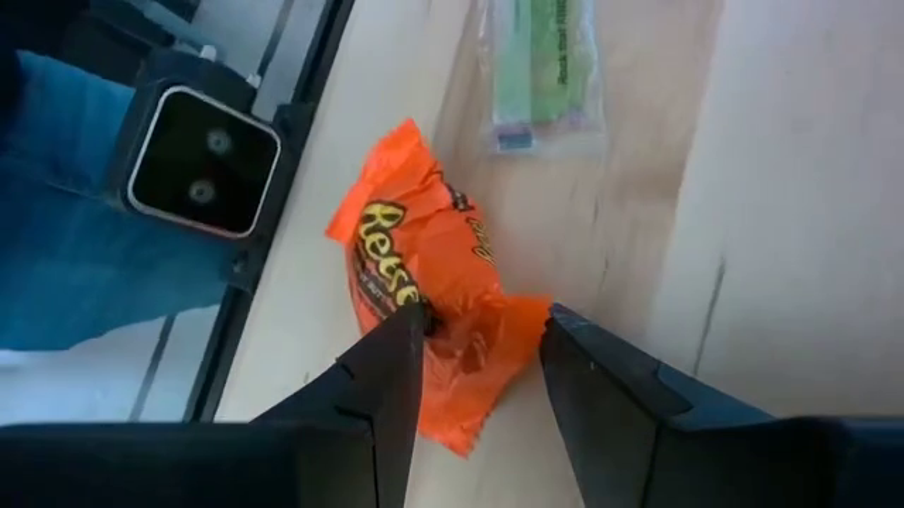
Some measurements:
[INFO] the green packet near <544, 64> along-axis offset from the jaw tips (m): 0.045
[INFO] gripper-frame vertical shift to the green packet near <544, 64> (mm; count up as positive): 60
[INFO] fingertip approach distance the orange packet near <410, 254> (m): 0.008
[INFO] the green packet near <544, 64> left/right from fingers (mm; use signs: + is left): -16
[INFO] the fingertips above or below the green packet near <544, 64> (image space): below
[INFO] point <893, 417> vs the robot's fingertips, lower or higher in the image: lower
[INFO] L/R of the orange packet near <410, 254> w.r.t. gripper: left
